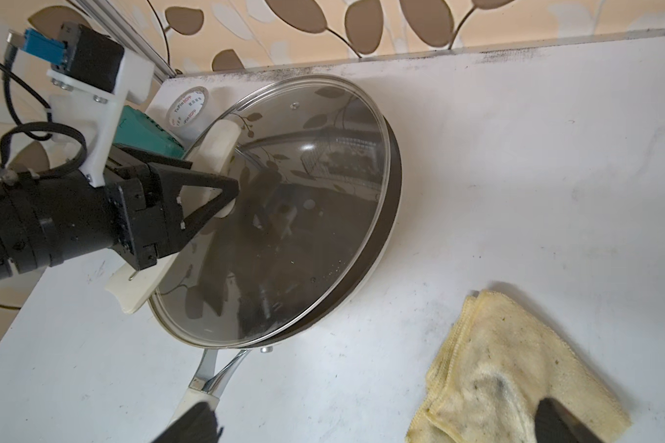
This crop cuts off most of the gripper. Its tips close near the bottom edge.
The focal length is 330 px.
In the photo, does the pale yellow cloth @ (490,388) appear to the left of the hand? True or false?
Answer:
False.
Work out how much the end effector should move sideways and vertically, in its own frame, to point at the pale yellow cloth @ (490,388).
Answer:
Right 10.3 cm, down 14.1 cm.
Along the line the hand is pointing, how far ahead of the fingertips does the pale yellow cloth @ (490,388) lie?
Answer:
13.0 cm.
